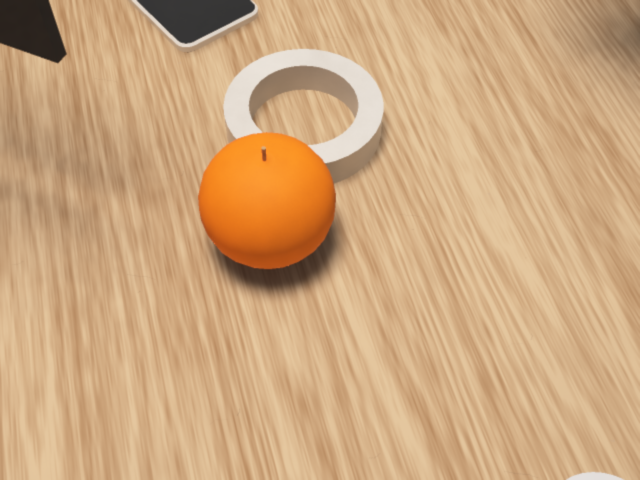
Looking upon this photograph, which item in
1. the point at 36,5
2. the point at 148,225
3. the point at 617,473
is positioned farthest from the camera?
the point at 148,225

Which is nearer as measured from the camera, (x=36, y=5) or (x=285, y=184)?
(x=36, y=5)

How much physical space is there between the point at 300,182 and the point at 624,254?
0.219m

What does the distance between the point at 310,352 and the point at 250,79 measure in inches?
8.18

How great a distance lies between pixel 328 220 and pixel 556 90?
234mm

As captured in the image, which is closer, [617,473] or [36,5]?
[36,5]

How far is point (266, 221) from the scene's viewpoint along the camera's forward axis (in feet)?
1.464

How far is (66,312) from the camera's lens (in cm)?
48.4

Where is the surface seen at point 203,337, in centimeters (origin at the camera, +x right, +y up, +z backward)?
(-7.0, -5.8, -47.5)

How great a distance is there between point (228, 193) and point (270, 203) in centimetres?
2.5

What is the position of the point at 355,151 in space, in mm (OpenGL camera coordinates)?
(24, 59, -528)

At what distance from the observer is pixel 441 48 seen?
0.619 m

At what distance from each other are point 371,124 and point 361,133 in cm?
1.1

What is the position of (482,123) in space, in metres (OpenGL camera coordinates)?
(0.117, 0.084, -0.575)

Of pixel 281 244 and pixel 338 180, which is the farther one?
pixel 338 180

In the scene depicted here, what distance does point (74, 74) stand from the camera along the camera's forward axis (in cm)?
60.0

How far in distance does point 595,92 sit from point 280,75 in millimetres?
235

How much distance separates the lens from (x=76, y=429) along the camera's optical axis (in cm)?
44.2

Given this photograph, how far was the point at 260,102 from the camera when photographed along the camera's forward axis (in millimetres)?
579

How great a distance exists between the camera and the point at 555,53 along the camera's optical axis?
2.026 feet

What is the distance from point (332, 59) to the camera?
577 mm

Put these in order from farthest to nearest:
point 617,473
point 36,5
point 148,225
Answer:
1. point 148,225
2. point 617,473
3. point 36,5

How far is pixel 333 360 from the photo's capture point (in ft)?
1.534
